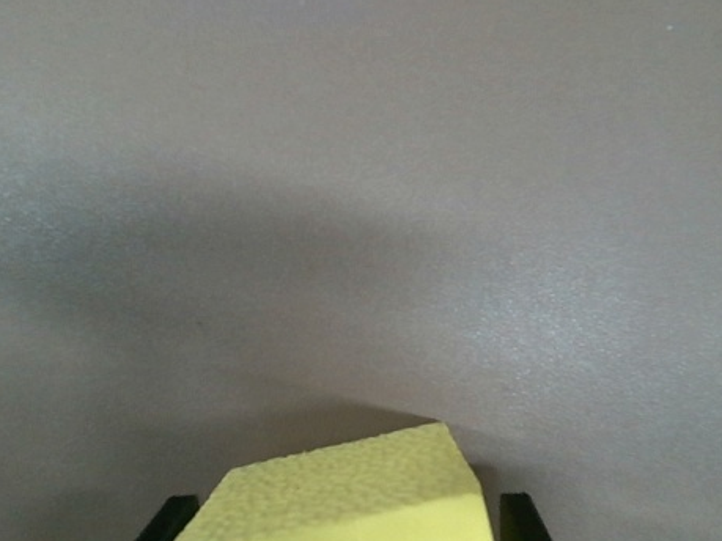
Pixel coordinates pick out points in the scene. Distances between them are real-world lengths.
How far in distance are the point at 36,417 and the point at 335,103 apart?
0.118 m

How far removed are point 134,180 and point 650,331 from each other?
14.9cm

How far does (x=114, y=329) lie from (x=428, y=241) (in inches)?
3.51

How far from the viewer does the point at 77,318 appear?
169 mm

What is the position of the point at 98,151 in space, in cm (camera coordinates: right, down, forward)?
(-7.1, -3.2, 17.0)

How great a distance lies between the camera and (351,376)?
0.547 feet

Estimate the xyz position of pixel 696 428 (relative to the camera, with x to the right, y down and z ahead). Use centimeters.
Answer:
(9.4, 4.4, 16.4)

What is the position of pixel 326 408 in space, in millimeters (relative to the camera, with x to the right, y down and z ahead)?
(-9, 38, 167)

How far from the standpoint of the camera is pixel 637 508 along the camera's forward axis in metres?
0.164

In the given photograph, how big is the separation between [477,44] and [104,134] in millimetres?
105

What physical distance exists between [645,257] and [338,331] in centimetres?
8.8

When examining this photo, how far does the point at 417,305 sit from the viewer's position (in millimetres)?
167

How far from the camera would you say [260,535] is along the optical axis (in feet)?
0.356

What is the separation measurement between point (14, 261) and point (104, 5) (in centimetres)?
7.4

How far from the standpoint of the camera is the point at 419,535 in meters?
0.105

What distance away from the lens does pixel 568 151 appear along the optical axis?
16.7 cm

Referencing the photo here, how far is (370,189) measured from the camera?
168 mm

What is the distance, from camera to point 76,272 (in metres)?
0.169
